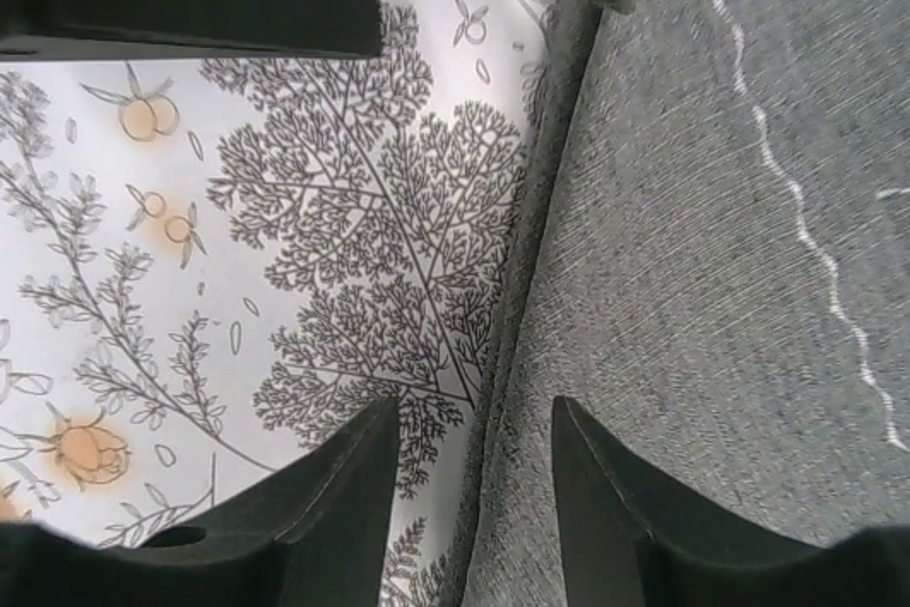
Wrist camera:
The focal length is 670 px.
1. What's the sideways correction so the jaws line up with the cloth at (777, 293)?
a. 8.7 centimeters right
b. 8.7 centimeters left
a
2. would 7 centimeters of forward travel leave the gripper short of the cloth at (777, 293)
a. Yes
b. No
b
